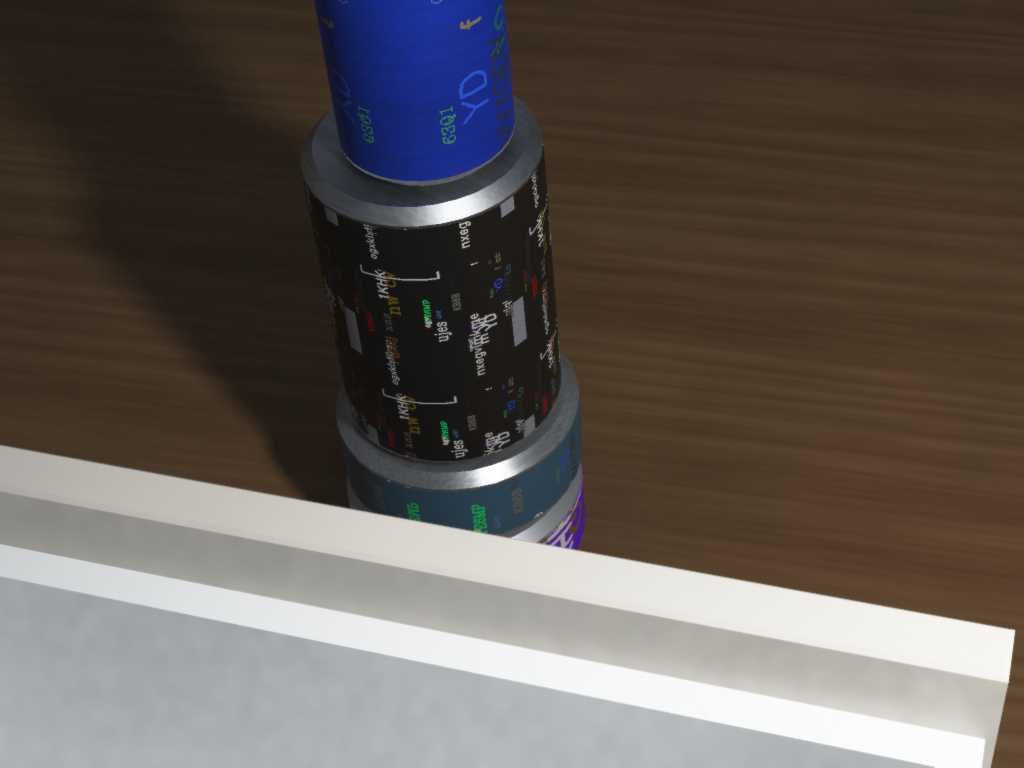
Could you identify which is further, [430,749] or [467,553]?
[430,749]

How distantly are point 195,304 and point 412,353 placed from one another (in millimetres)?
237

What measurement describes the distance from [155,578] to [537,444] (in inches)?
9.43

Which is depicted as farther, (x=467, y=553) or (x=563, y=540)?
(x=563, y=540)

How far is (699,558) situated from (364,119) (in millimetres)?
226

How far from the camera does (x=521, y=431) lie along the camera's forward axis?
590mm

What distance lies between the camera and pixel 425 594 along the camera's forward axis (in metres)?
0.352

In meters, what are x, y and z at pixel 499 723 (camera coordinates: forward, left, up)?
(0.362, 0.003, -0.069)

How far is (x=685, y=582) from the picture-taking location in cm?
33.9

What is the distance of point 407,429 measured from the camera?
581mm

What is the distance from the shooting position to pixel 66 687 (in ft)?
1.327

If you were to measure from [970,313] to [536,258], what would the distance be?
251mm

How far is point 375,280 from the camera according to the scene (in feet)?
1.759

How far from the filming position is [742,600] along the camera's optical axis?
1.098 ft

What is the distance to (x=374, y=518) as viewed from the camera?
0.356m

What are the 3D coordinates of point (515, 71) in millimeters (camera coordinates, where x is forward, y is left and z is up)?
(869, -2, 152)

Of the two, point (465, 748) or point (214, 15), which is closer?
point (465, 748)
